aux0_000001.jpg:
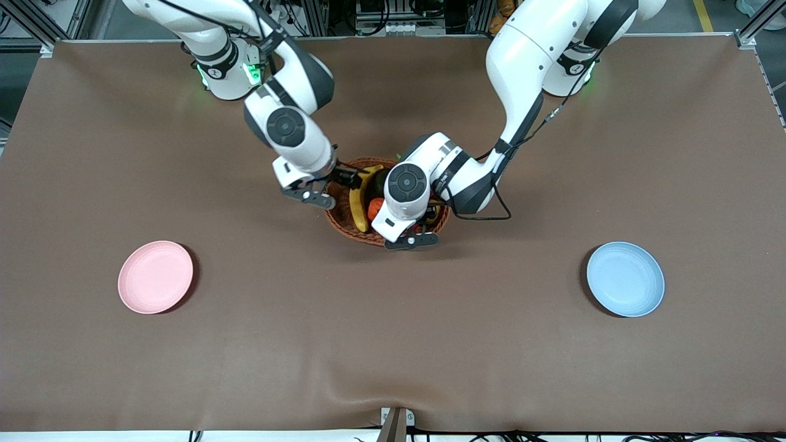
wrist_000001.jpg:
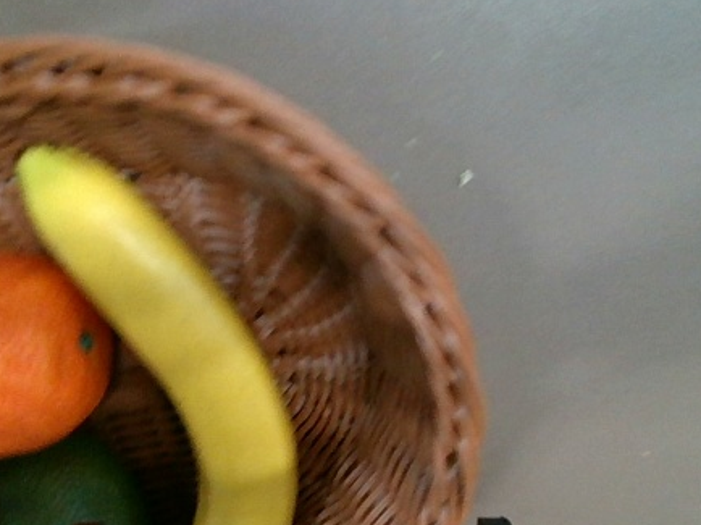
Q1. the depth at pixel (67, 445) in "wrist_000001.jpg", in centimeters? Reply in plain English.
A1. It's about 22.4 centimetres away.

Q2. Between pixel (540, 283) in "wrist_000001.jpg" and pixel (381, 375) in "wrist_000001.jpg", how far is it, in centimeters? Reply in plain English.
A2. 7.4 centimetres

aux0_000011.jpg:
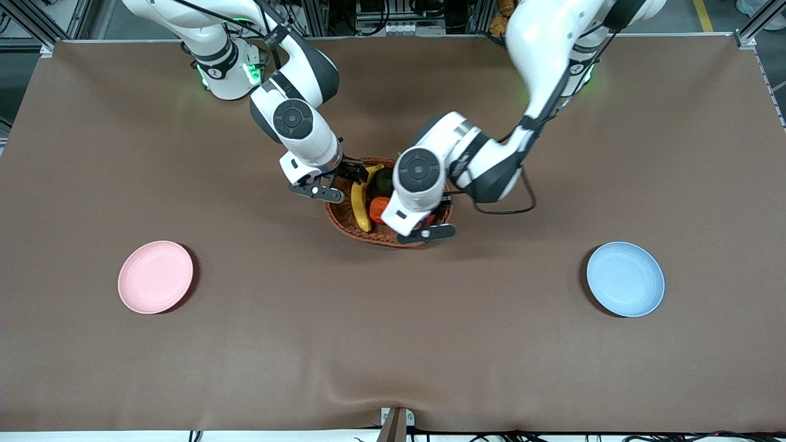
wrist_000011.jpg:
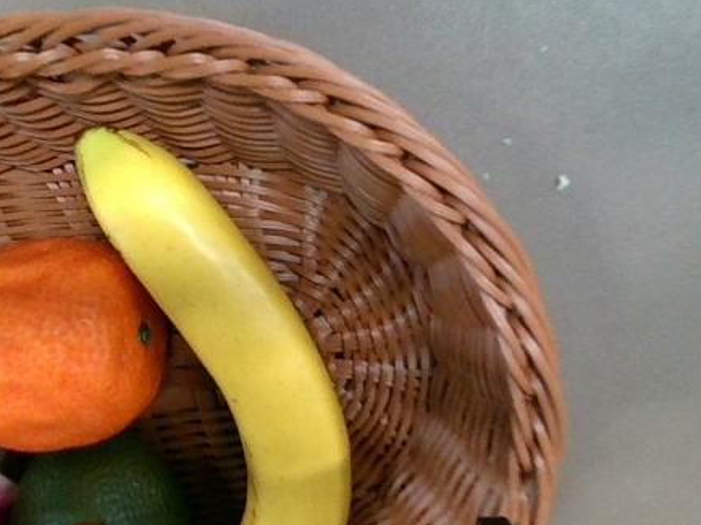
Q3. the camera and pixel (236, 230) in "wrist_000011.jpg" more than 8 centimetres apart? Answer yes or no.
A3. Yes

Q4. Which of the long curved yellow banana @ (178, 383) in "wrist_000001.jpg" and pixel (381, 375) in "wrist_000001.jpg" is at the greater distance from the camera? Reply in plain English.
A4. Probably pixel (381, 375) in "wrist_000001.jpg".

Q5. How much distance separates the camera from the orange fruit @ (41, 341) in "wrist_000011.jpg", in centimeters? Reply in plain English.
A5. 18.0 centimetres or so.

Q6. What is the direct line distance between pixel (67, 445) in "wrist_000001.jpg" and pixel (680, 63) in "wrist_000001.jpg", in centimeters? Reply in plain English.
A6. Straight line: 26.5 centimetres.

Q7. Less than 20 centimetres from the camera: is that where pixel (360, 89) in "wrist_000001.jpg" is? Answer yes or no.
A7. No

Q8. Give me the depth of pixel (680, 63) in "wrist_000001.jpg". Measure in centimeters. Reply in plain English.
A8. 23.4 centimetres, roughly.

